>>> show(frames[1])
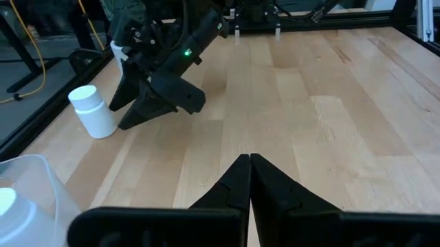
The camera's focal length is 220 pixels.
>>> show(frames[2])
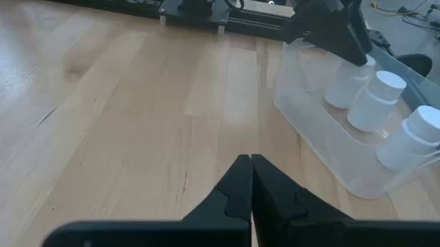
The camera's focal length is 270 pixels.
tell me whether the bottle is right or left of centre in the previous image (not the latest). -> Left.
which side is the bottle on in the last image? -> Right.
